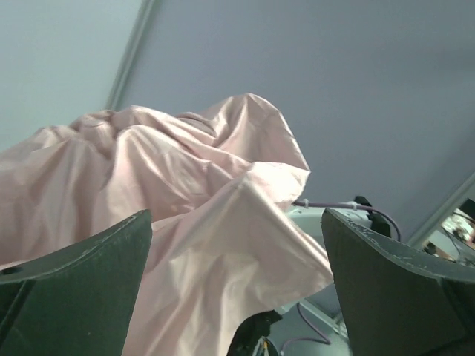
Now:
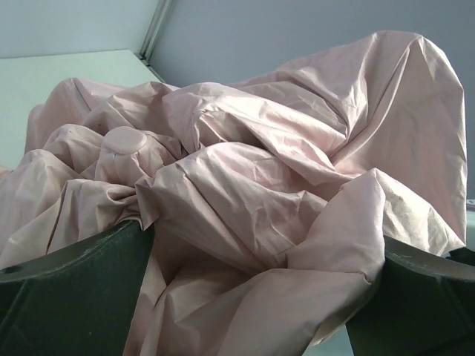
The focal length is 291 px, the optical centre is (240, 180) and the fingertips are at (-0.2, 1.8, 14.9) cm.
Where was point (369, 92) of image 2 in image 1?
[229, 119]
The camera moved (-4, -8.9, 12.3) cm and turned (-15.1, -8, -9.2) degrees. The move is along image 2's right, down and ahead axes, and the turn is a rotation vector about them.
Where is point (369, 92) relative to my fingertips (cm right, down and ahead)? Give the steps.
Match in image 1: (229, 119)
Lens distortion: small
With the camera's turn undone = (229, 119) rotated by (15.1, 8, 9.2) degrees = (288, 34)
Disparity in x = 288 - 369 = -81 px
Pixels from centre = 288 - 240 = 48 px
Depth = (focal length * move right - pixels from centre * move ahead) / disparity = (291 * (-4) - 48 * 12.3) / (-81) = (-1164 - 590.4) / (-81) = -1754.4 / (-81) = 21.7 cm
Right of the camera = (x - centre x) * depth / focal length = (369 - 240) * 21.7 / 291 = 9.6 cm
Down from the camera = (y - centre y) * depth / focal length = (92 - 180) * 21.7 / 291 = -6.6 cm
From the fingertips = (right, down, depth) - fingertips = (9.6, -6.6, 21.7) - (-0.2, 1.8, 14.9) = (9.8, -8.4, 6.8) cm
Would the fingertips close on that exact spot? no
